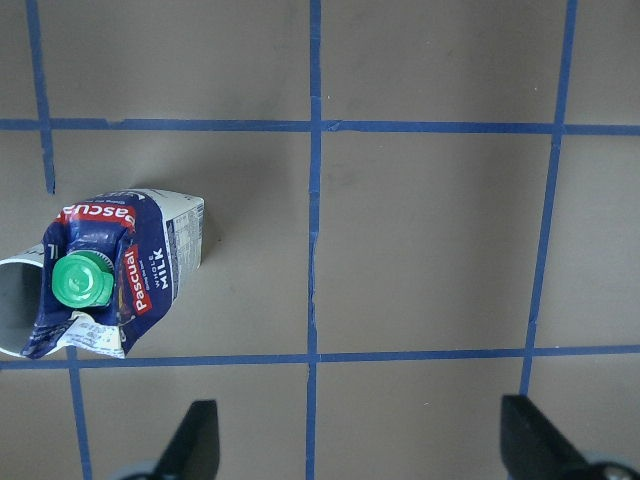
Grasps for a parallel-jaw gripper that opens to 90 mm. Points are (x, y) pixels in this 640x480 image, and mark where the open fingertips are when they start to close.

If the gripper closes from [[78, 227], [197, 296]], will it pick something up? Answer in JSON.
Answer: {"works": false, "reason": "slips"}

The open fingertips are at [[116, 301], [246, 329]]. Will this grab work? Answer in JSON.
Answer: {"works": false, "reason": "finger_hits_object"}

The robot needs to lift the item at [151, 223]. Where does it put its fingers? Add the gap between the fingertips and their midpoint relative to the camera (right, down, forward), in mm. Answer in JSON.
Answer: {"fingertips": [[34, 255], [159, 326]], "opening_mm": 84, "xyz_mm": [-139, 34, 282]}

